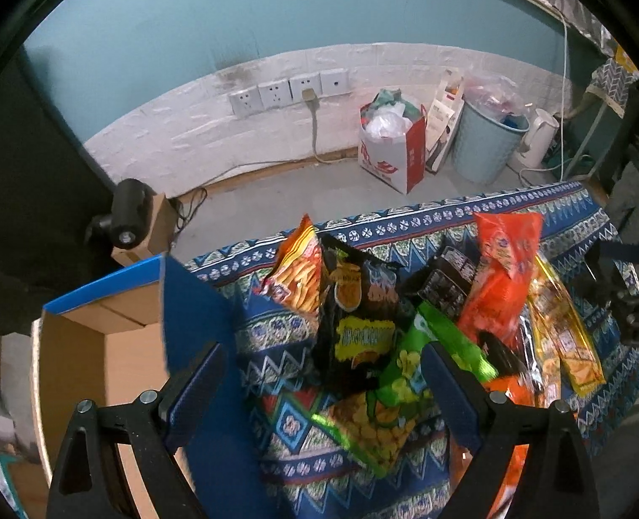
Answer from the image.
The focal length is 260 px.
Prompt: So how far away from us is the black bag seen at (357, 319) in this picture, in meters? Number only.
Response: 0.173

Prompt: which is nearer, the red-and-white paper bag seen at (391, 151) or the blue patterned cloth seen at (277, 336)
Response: blue patterned cloth

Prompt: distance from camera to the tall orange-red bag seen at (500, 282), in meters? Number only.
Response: 0.162

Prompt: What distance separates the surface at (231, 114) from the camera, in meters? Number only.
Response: 0.625

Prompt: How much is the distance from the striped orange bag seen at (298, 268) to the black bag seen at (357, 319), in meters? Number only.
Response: 0.058

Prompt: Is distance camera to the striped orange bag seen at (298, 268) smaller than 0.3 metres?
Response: yes

